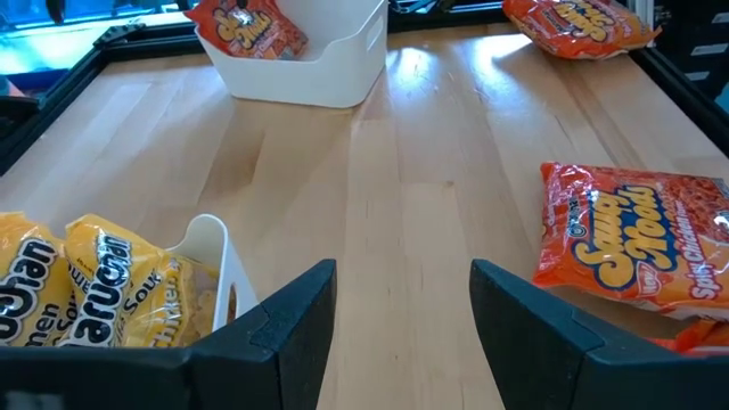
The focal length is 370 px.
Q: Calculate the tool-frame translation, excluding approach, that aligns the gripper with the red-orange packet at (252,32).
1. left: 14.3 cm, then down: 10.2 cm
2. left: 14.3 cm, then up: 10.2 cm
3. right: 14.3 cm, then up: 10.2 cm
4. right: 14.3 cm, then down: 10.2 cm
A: 2.
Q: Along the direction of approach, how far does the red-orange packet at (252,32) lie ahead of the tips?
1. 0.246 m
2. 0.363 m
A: 2.
